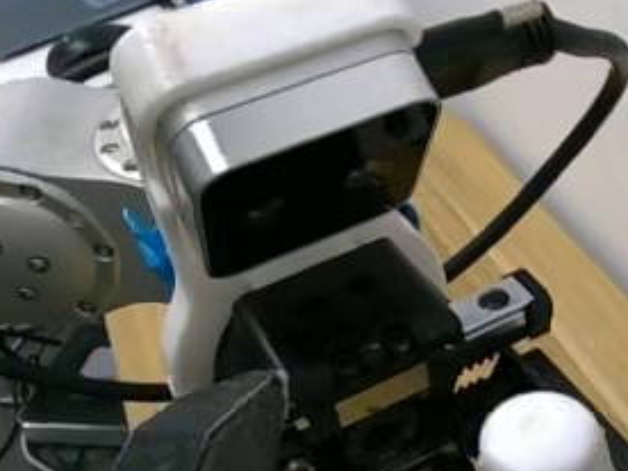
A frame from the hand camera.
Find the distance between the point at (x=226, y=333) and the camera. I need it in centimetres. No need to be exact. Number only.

19

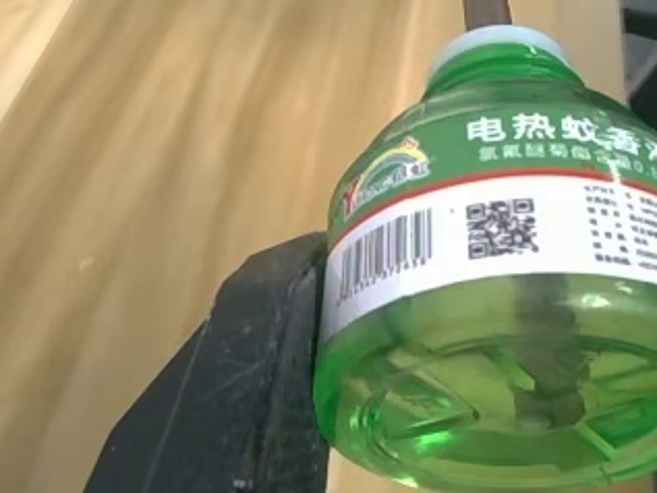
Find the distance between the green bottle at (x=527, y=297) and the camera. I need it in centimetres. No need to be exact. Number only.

7

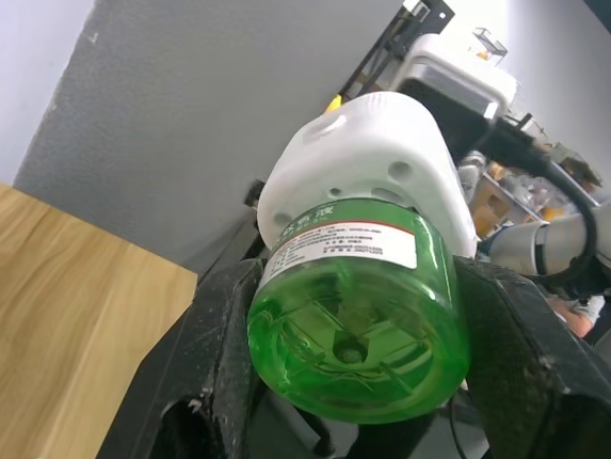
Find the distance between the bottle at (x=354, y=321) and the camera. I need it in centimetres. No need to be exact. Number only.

8

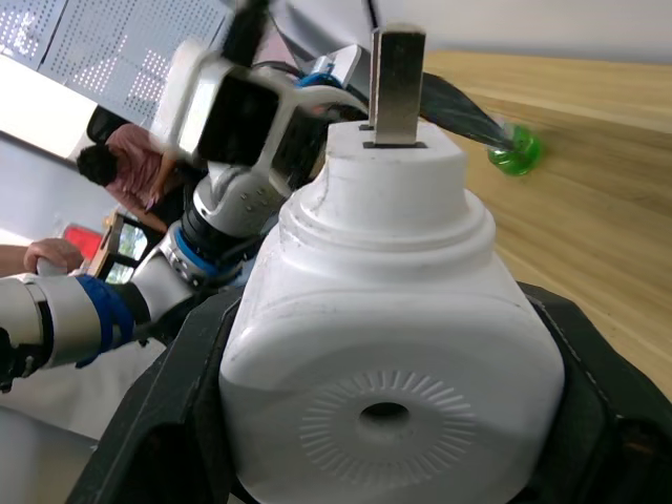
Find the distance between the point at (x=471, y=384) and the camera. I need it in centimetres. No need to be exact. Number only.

6

